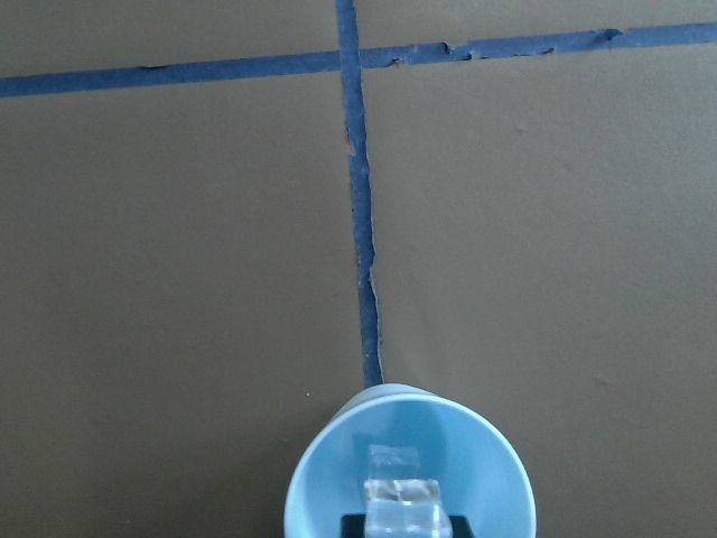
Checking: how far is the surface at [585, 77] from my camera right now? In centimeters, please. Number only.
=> 25.1
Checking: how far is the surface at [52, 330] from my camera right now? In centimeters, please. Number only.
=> 24.5
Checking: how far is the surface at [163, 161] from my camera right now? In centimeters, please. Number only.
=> 24.9
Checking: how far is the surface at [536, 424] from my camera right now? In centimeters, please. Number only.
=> 24.3
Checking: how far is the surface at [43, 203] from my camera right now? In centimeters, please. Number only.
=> 24.8
